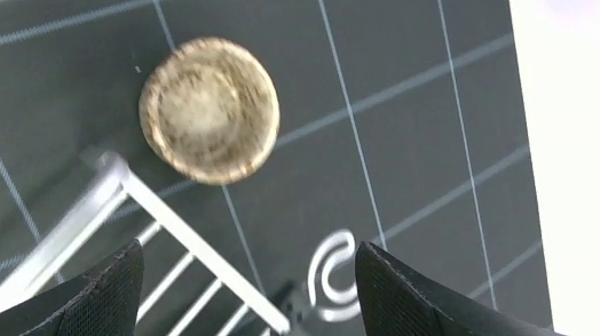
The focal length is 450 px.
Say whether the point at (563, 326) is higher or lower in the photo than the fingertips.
Lower.
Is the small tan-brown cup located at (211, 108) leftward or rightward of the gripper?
Left.
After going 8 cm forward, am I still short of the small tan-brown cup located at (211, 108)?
Yes.
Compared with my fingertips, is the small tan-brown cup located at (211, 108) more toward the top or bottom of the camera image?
Top.
